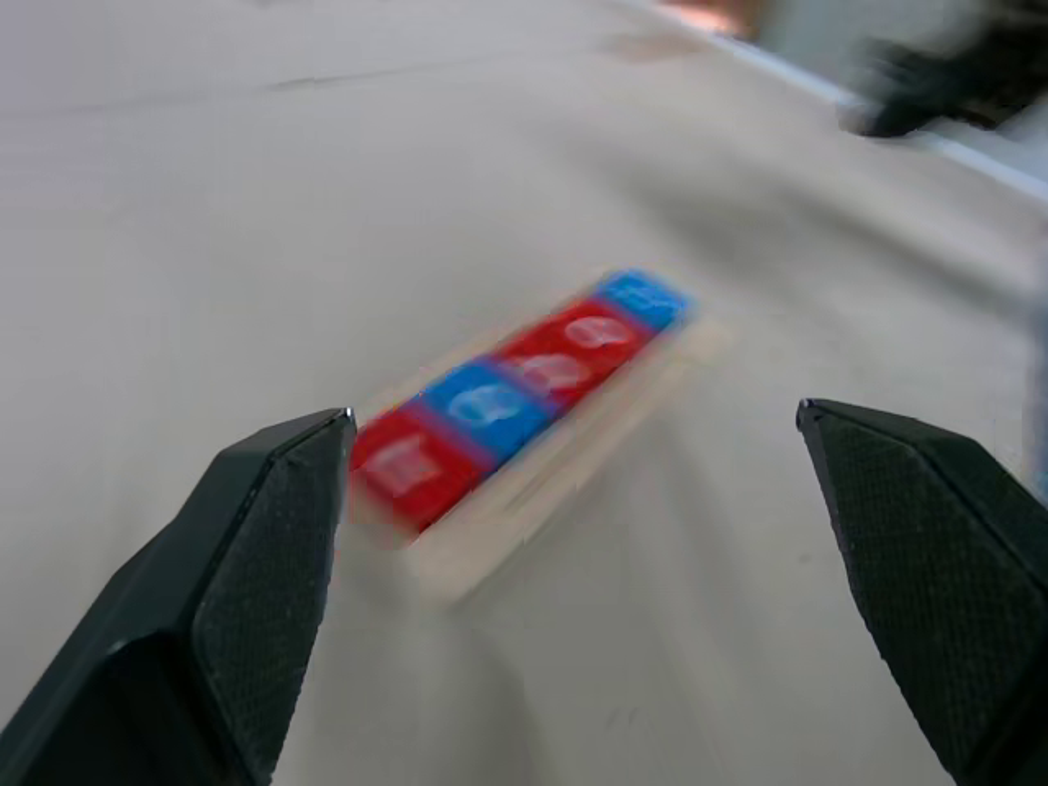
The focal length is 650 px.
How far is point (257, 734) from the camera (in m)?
0.07
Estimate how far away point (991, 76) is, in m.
0.27
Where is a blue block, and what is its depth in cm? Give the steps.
Location: (639, 293)
Edge pixels: (610, 277), (680, 319)
Size in pixels = √((680 − 610)² + (319 − 277)²) = 82 px
Physical size ≈ 3.3 cm
Depth = focal length × physical size / size in pixels = 650 × 3.3 / 82 = 26.2 cm
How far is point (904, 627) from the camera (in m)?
0.07
